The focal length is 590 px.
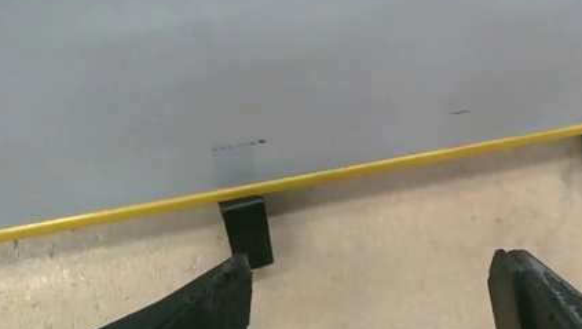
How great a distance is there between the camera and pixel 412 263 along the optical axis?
223 mm

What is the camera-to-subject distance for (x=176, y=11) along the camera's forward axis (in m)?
0.13

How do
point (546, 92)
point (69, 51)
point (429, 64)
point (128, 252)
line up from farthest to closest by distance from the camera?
point (128, 252) → point (546, 92) → point (429, 64) → point (69, 51)

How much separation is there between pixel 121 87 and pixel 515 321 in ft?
0.35

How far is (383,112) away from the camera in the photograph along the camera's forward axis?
17.7 cm

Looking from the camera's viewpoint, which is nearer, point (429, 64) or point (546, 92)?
point (429, 64)

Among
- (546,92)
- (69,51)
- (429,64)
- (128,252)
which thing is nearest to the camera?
(69,51)

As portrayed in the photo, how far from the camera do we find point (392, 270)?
8.74 inches

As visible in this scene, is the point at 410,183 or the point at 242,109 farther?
the point at 410,183

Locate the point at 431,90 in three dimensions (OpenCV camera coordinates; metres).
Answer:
(0.042, -0.022, 0.171)

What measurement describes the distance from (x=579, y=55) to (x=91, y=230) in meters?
0.17

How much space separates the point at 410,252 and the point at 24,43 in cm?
14.6

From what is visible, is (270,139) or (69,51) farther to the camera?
(270,139)

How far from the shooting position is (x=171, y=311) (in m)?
0.11

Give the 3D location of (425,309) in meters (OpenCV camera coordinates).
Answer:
(0.052, 0.055, 0.221)

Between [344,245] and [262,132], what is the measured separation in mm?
67

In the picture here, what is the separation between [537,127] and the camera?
201mm

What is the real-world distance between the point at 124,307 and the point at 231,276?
0.317 feet

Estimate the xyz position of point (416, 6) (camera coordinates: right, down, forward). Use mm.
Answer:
(31, -39, 141)

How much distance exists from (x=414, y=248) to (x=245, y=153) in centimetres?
8.1

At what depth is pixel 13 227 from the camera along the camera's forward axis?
19.3 centimetres

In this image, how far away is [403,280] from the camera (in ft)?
0.73

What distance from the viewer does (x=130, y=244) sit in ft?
0.71
